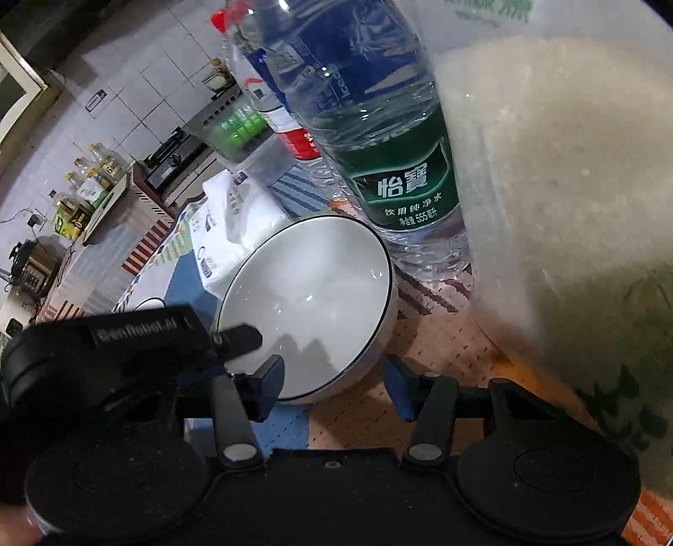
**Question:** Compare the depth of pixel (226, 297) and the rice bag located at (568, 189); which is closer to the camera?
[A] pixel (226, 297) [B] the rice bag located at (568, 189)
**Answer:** [B]

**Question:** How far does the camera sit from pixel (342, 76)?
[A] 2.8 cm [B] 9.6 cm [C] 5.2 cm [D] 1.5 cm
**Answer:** [B]

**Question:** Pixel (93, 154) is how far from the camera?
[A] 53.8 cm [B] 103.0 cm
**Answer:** [B]

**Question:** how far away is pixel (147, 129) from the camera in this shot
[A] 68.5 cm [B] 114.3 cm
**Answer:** [B]

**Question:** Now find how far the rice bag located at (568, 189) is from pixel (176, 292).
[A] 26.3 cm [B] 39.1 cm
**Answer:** [B]

